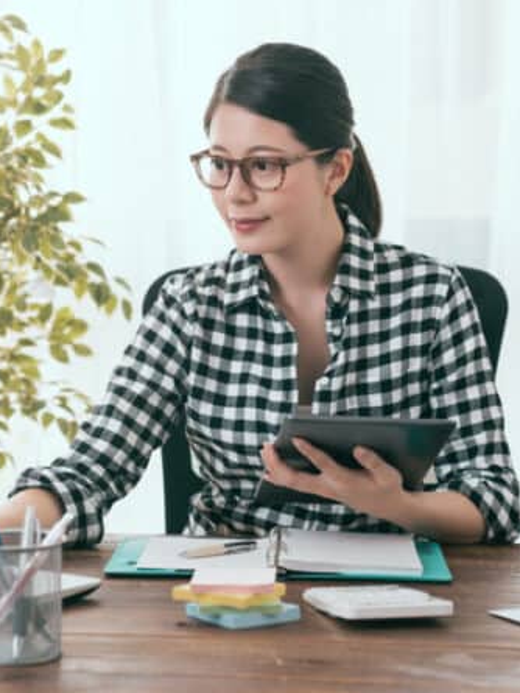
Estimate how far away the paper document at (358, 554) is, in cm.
143.2
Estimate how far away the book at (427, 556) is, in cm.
140.6
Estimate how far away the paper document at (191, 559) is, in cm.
140.9
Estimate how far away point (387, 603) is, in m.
1.19
